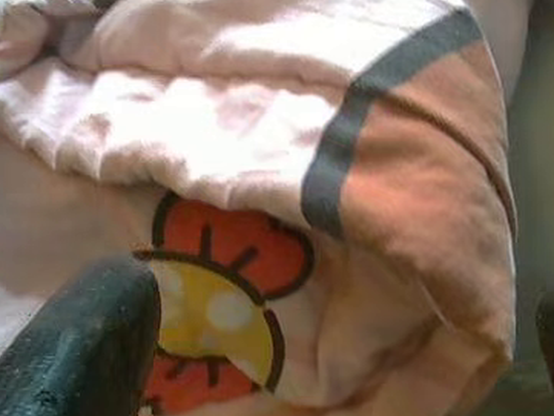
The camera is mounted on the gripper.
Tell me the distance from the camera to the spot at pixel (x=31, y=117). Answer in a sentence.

From where the picture was taken, the spot at pixel (x=31, y=117) is about 8.9 inches away.

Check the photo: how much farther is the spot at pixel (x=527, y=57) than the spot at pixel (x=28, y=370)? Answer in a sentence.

Compared with the spot at pixel (x=28, y=370), the spot at pixel (x=527, y=57) is farther from the lens by 6.1 inches.

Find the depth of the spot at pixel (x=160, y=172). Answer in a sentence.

The distance from the camera to the spot at pixel (x=160, y=172) is 7.5 inches.

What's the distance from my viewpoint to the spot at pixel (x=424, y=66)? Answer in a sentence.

The spot at pixel (x=424, y=66) appears at a camera distance of 6.7 inches.

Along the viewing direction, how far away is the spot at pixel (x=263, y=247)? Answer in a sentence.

The estimated depth of the spot at pixel (x=263, y=247) from the camera is 8.1 inches.

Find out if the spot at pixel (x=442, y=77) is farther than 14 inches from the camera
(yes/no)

no

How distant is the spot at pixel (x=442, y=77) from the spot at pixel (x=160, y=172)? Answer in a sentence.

Between the spot at pixel (x=160, y=172) and the spot at pixel (x=442, y=77), the distance is 3.4 inches.

